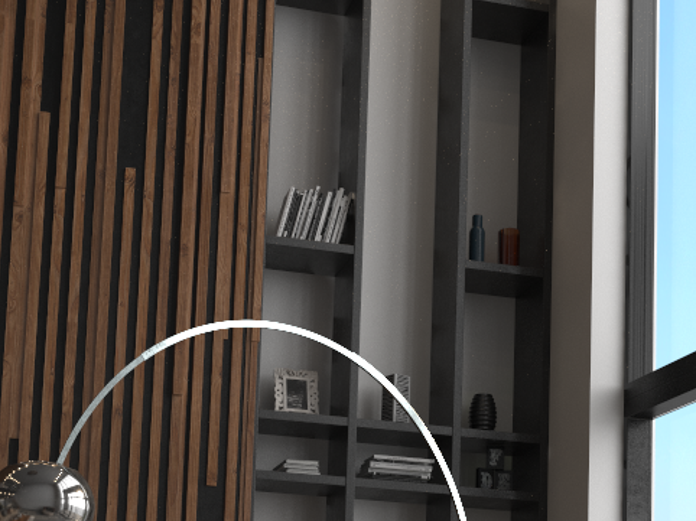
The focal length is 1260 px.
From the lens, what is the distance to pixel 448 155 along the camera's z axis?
658 cm

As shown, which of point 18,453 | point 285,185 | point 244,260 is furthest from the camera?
point 285,185

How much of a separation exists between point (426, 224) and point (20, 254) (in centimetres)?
213

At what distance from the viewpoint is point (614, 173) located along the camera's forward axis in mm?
6105

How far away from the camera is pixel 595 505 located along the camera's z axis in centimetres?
556

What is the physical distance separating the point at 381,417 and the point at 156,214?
4.64 feet

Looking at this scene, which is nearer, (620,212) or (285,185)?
(620,212)

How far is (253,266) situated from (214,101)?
753mm

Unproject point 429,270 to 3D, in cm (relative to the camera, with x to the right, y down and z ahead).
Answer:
(41, 6, 655)

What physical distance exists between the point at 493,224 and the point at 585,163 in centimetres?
70

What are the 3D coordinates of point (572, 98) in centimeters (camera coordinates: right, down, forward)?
(106, -73, 644)

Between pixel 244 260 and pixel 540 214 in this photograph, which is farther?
pixel 540 214

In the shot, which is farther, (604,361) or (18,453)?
(604,361)

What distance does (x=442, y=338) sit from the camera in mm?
6269

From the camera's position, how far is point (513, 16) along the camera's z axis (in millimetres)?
6833

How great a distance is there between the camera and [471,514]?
620 centimetres

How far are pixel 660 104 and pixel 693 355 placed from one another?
1385mm

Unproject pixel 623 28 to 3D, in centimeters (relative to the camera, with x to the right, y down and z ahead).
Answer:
(126, -103, 636)

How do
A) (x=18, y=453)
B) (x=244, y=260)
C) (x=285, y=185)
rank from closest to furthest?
1. (x=18, y=453)
2. (x=244, y=260)
3. (x=285, y=185)

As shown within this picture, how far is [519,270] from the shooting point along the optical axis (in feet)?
20.7

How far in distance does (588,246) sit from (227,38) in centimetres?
188

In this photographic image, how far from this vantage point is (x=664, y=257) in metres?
5.86

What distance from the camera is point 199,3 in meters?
6.05
